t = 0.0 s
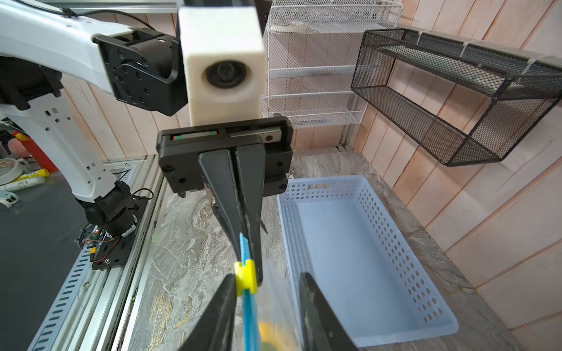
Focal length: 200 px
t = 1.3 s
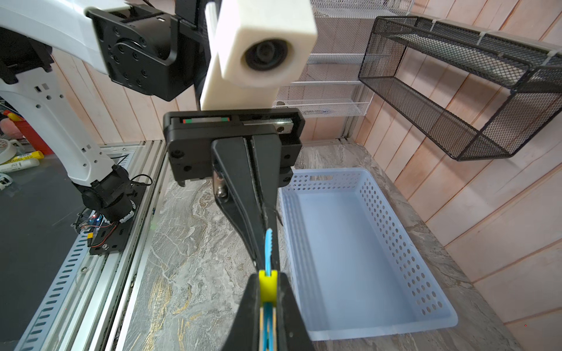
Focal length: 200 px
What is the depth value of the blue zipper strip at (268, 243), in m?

0.104

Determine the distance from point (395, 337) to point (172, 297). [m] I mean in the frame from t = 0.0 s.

0.414

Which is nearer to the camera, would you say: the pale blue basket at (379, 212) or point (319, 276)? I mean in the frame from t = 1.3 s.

point (319, 276)

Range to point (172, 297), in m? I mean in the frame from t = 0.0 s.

0.414

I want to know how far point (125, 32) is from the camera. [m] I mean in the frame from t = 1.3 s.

0.170

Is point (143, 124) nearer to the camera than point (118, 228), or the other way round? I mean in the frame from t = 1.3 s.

point (118, 228)

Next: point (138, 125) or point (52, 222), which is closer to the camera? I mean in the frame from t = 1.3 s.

point (52, 222)

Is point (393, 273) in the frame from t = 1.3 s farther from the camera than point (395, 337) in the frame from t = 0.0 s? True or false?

True.

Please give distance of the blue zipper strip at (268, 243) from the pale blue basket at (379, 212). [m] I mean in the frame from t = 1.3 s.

0.482

